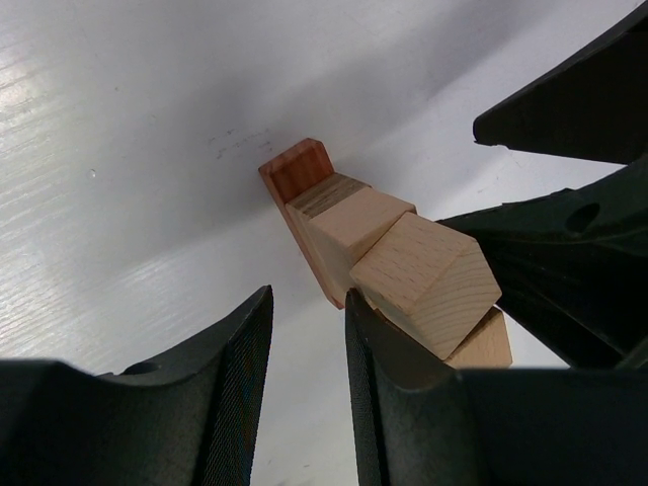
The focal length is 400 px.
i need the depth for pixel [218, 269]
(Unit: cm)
19.0 centimeters

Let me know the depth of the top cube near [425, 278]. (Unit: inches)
4.4 inches

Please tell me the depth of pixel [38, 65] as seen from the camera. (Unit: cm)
13.2 centimeters

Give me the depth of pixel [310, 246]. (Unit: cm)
18.4 centimeters

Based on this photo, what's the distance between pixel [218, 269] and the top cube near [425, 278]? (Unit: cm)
11.1 centimeters

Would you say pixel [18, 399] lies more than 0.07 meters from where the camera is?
no

